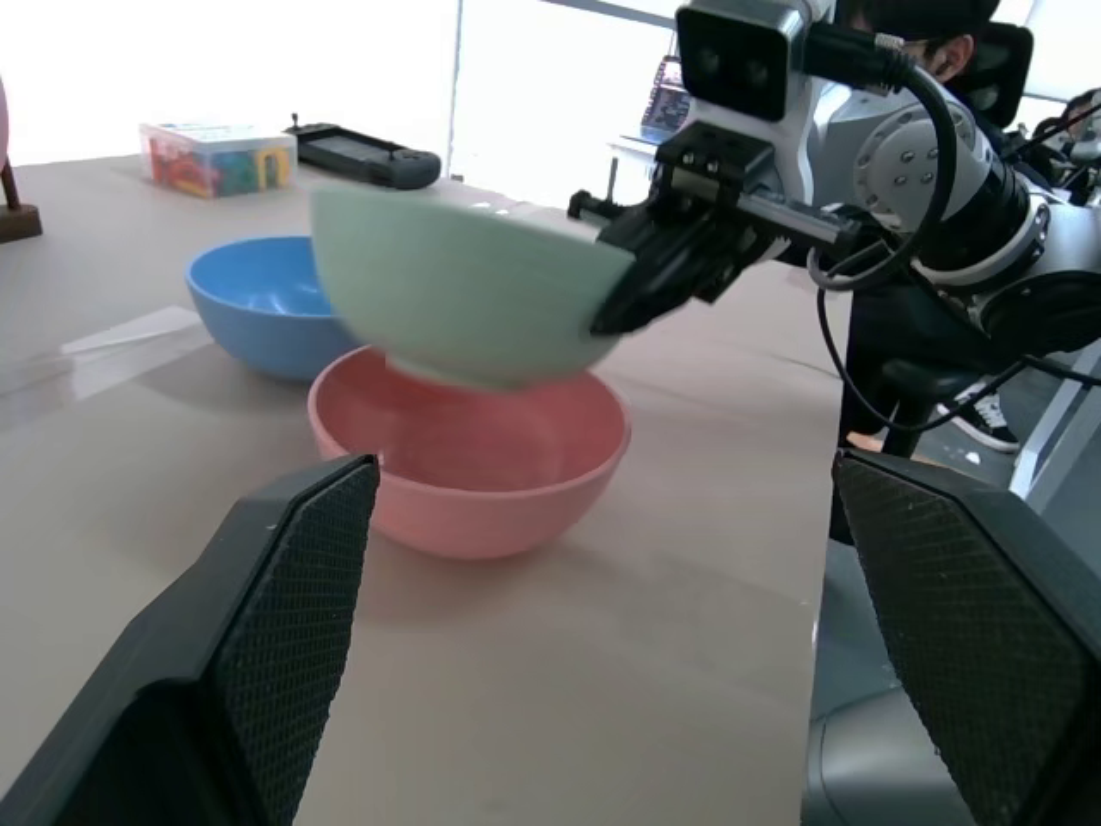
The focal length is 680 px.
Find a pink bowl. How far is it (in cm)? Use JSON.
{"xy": [491, 474], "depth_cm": 33.2}
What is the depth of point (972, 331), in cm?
39.2
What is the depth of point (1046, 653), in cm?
6.0
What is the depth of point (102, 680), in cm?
5.7
